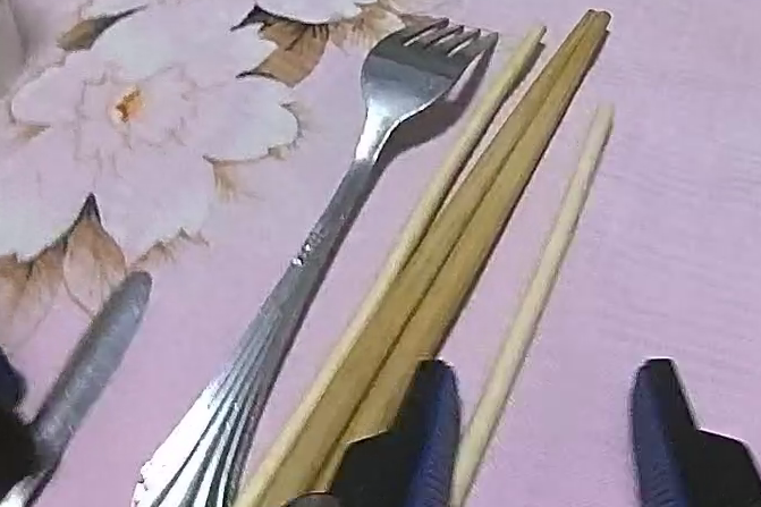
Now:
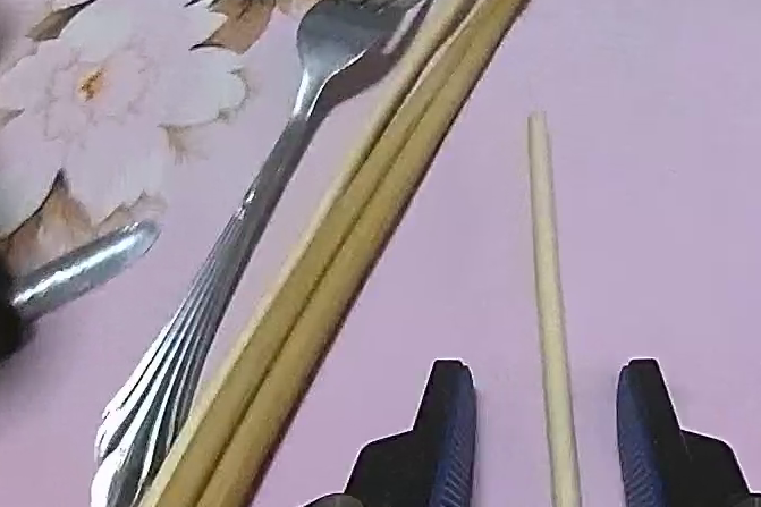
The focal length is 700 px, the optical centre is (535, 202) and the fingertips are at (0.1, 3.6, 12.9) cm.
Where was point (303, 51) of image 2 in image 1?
[367, 93]
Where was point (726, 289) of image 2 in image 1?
out of view
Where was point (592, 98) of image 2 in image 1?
[667, 162]
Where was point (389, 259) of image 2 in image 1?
[465, 323]
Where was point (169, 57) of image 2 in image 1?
[214, 83]
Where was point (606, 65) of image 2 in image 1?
[679, 129]
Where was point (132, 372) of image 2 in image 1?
[172, 433]
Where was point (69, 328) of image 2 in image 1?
[101, 376]
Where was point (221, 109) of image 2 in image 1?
[272, 145]
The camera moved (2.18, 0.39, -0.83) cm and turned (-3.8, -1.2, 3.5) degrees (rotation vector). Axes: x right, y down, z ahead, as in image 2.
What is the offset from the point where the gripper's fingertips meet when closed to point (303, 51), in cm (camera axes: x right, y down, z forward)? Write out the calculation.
Same point in image 1: (367, 93)
Lens distortion: too large to triangulate
Depth ≈ 17.8 cm
Right of the camera ≈ -6.2 cm
Down from the camera ≈ -4.1 cm
Offset = (right, down, depth) - fingertips = (-6.2, -4.1, 17.8) - (0.1, 3.6, 12.9) = (-6.3, -7.7, 4.9) cm
If I closed now, would that point be between the fingertips? no
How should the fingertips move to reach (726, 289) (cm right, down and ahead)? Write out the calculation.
Same point in image 1: out of view, so can't triangulate
Depth ≈ 14.8 cm
Right of the camera ≈ 4.2 cm
Down from the camera ≈ 1.9 cm
Offset = (right, down, depth) - fingertips = (4.2, 1.9, 14.8) - (0.1, 3.6, 12.9) = (4.1, -1.7, 1.9) cm
If I closed now, would that point be between the fingertips? no
